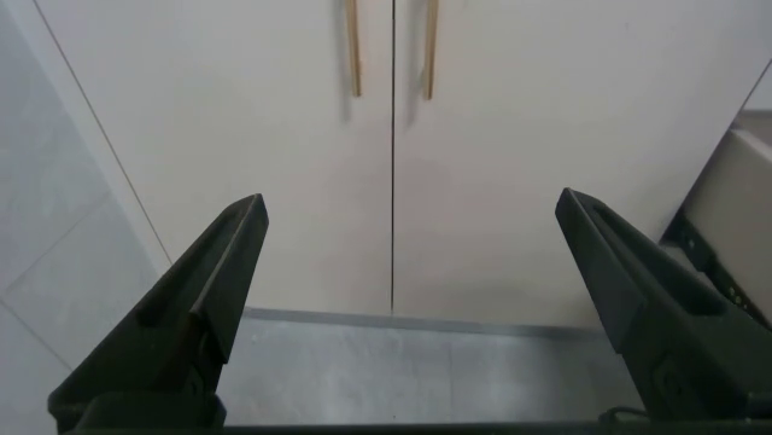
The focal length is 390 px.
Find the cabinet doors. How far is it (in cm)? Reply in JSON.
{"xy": [544, 157], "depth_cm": 52.8}
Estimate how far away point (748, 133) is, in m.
0.488
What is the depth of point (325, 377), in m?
0.834
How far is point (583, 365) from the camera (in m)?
0.847
